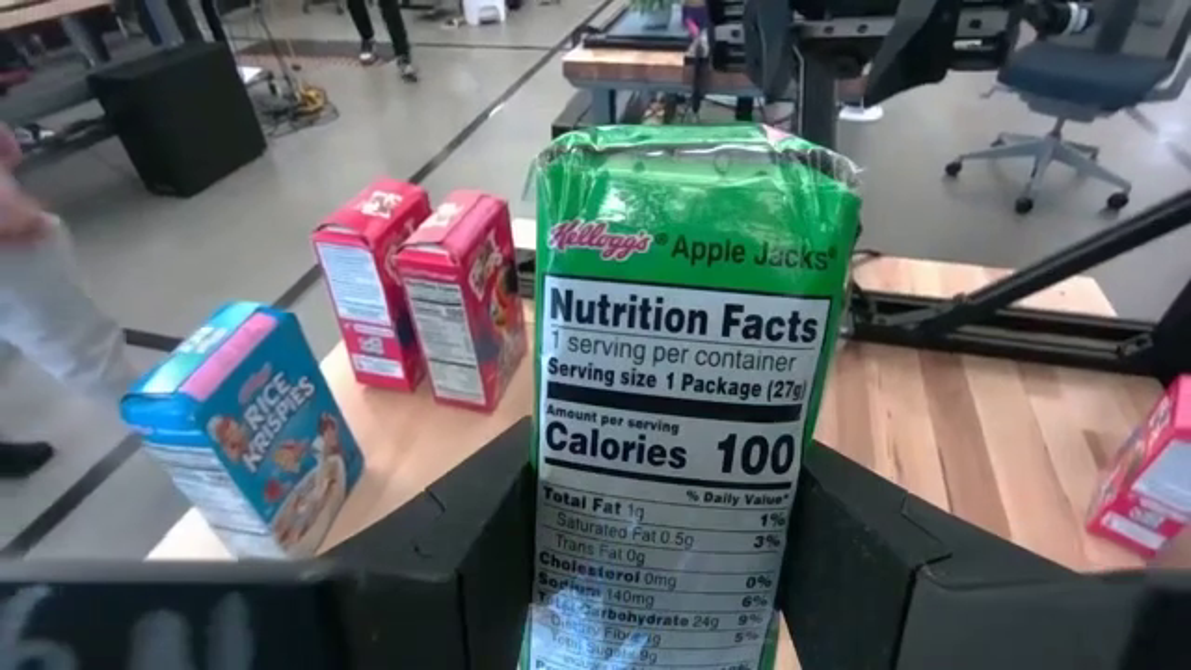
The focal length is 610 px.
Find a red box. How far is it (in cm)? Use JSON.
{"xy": [361, 235], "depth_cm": 34.5}
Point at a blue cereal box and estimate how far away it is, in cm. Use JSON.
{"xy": [233, 410], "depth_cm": 26.3}
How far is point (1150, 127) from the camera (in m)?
3.10
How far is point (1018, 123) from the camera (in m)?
3.20
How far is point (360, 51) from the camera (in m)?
4.73
